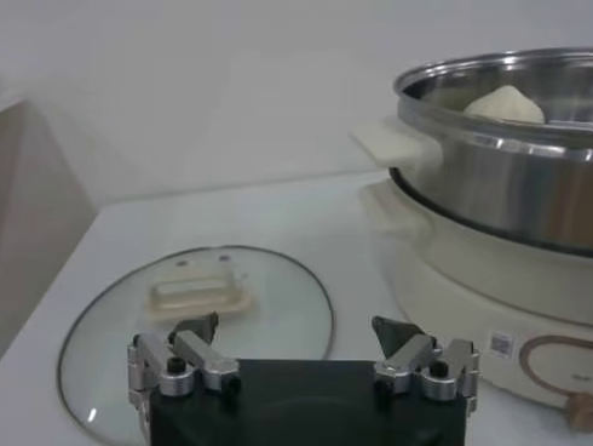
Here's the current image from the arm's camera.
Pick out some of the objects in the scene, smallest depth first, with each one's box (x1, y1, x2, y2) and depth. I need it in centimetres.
- white steamed bun: [464, 85, 545, 124]; 37.3 cm
- clear glass lid: [58, 246, 334, 446]; 44.1 cm

